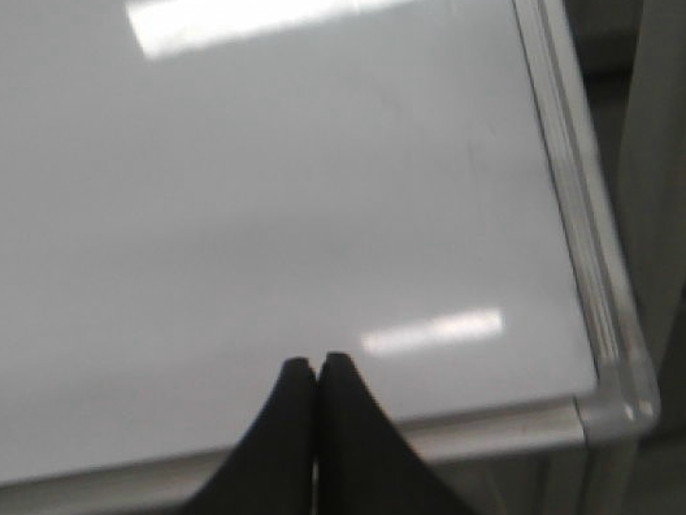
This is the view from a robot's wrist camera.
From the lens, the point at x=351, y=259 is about 0.247m away.
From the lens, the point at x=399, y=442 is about 0.085m away.
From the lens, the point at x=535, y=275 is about 0.247m away.
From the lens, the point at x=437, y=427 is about 0.242m away.
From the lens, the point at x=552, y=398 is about 0.242m away.
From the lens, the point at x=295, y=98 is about 0.254m away.
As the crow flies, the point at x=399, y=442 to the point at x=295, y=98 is 0.193m.
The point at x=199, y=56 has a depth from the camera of 0.255m.
